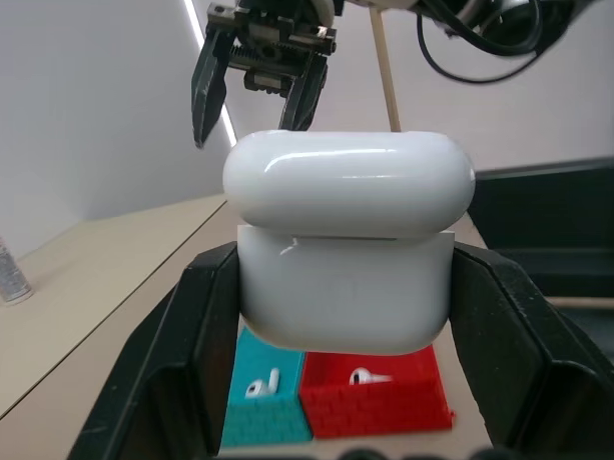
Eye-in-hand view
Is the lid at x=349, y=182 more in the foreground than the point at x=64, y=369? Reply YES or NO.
YES
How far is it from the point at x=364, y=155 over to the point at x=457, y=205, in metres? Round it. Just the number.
0.02
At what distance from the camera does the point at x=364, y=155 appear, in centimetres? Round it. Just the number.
8
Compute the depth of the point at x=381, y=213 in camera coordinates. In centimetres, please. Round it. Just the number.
8
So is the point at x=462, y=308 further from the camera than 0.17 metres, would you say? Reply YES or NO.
NO
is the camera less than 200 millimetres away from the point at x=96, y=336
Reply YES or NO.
NO
